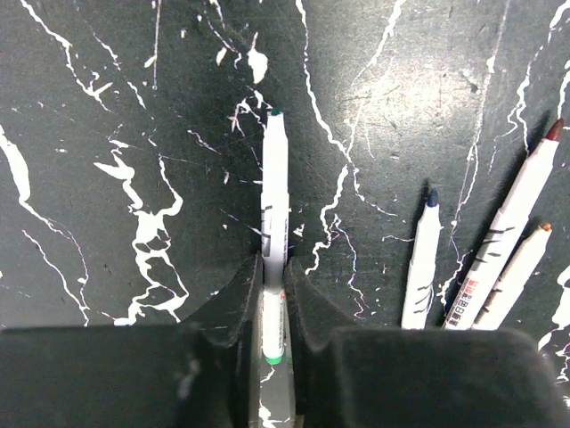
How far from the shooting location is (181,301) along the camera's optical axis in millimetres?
165

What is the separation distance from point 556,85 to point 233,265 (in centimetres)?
12.9

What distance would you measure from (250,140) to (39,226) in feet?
0.309

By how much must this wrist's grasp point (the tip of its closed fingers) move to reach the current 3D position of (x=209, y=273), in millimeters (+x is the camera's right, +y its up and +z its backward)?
(-28, -6, -4)

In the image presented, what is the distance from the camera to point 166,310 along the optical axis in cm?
16.9

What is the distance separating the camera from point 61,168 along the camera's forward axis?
12.4 centimetres

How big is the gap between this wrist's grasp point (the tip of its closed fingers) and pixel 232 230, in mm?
23

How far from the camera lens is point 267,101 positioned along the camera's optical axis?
109mm

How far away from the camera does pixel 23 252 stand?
0.484 ft

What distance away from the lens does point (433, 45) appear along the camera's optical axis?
0.100 m

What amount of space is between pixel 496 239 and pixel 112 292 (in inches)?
6.50

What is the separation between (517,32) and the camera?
0.098 meters

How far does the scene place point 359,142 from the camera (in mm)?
117

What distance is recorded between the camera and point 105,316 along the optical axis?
17.2 centimetres

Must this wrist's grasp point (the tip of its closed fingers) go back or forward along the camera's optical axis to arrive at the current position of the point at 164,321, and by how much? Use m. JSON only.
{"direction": "forward", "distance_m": 0.024}

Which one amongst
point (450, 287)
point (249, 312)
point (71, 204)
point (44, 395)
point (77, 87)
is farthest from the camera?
point (450, 287)

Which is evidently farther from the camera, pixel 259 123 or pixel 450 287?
pixel 450 287

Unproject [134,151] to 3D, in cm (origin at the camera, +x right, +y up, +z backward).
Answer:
(-5.0, 2.2, -12.0)

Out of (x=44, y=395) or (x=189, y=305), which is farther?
(x=189, y=305)

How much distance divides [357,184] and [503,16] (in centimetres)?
6.3

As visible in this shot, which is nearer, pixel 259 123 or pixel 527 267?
pixel 259 123

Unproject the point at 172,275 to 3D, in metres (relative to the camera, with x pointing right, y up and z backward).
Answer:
(-0.047, -0.026, -0.154)

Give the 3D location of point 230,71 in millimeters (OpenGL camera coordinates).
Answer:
(-15, 43, -104)

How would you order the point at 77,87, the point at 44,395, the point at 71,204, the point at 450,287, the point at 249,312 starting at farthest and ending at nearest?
the point at 450,287
the point at 71,204
the point at 77,87
the point at 249,312
the point at 44,395

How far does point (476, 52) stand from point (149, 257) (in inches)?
5.46

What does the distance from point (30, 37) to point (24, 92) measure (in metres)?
0.018

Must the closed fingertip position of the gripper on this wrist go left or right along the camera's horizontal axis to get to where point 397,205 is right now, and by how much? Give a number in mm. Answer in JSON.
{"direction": "right", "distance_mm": 47}
